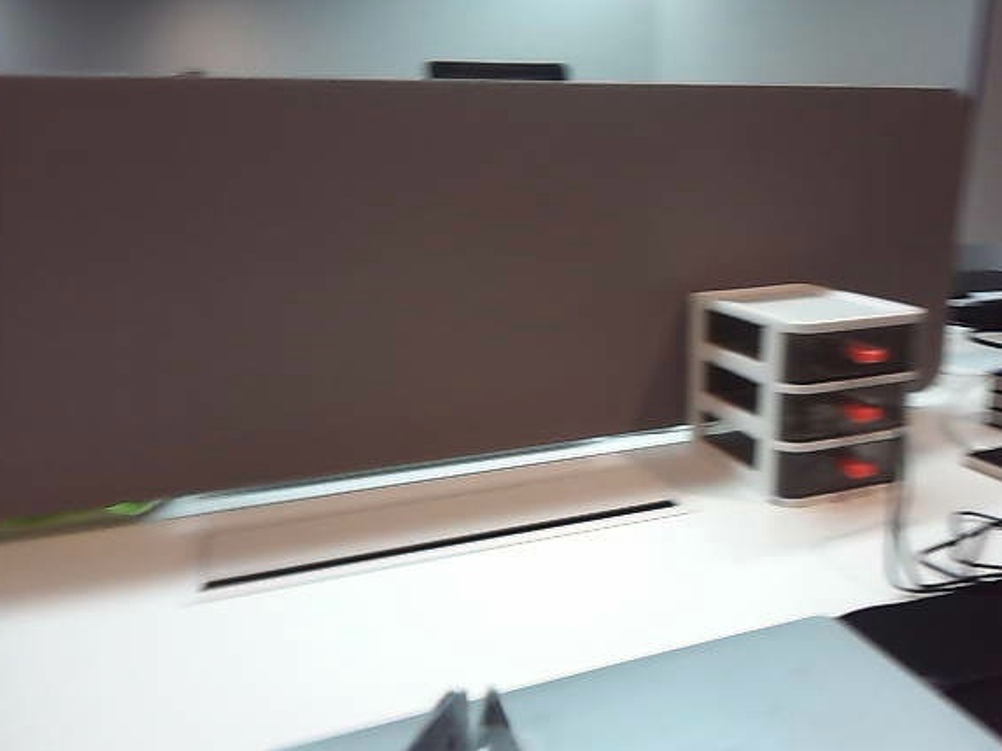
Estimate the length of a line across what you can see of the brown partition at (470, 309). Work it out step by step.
Real size ≈ 31.7 cm
Opposite edges: (470, 83), (470, 454)
Apparent size = 454 − 83 = 371 px
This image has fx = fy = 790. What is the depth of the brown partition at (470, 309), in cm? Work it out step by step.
Distance = focal length × real size ÷ apparent size = 790 × 31.7 ÷ 371 = 67.5 cm
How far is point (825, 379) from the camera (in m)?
0.641
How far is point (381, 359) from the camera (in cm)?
67.6
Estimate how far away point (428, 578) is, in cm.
55.5
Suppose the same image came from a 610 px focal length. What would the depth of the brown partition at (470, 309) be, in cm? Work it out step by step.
Distance = focal length × real size ÷ apparent size = 610 × 31.7 ÷ 371 = 52.1 cm
